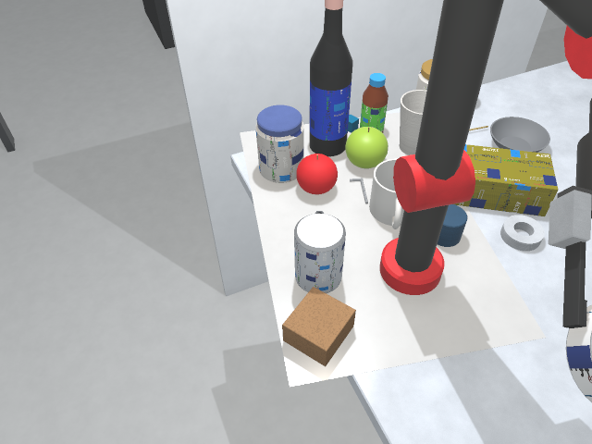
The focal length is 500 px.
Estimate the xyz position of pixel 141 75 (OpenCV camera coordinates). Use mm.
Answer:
(-925, -876, 2989)

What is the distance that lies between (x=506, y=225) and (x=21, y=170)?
230.5 cm

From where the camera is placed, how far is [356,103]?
150.4 centimetres

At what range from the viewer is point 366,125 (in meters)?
1.008

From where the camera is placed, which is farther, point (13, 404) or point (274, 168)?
point (13, 404)

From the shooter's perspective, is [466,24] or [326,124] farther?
[326,124]

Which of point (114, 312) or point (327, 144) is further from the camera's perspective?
point (114, 312)

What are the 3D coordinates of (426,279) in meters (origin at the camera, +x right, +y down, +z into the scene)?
(0.195, 0.086, 0.744)

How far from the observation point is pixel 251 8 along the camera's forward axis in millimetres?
1171

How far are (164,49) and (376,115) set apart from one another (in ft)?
8.501

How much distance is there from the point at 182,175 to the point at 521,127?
65.91 inches

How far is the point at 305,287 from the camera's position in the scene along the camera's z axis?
0.762 metres

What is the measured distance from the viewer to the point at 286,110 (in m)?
0.894

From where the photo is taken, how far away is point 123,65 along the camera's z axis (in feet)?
10.082

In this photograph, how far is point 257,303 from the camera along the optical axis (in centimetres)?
186.8

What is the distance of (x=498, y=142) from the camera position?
971 mm

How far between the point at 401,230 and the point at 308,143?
372 millimetres
